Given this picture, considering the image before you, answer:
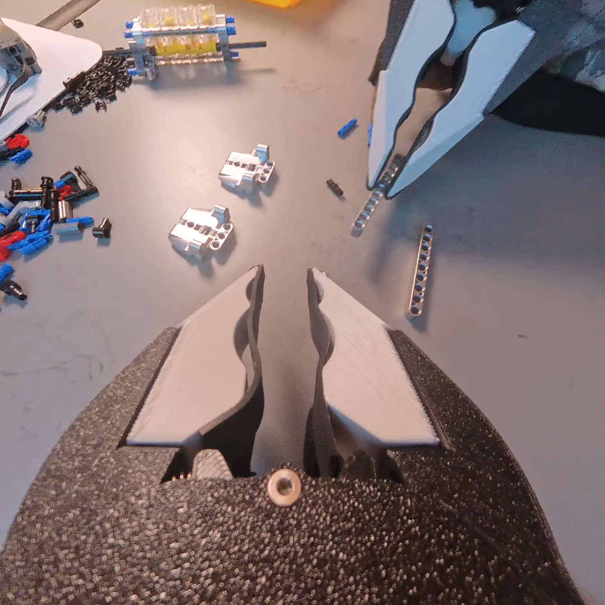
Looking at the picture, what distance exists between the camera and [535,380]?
6.81 inches

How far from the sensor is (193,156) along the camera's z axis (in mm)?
235

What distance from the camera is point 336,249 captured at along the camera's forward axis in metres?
0.20

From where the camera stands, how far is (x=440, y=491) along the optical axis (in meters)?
0.06

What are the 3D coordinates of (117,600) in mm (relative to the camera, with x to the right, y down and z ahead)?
(-26, 41, 39)

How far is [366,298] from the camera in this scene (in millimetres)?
190

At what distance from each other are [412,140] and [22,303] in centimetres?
31.4

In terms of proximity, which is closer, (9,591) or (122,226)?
(9,591)

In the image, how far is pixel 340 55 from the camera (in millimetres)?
304

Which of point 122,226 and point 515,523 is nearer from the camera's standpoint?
point 515,523

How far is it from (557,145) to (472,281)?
6.65 inches

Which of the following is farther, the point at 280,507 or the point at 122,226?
the point at 122,226

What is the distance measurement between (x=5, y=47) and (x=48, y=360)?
0.29m

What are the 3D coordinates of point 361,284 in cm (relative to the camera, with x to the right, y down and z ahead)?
(3.8, -1.2, 19.4)

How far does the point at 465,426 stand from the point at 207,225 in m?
0.18

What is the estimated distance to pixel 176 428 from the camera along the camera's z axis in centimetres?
6.4

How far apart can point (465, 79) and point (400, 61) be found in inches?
1.48

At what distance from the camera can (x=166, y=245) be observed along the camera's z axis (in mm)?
198

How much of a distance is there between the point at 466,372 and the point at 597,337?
0.290 feet

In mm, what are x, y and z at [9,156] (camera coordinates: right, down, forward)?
(-236, -117, 222)

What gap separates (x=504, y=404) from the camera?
0.546 feet
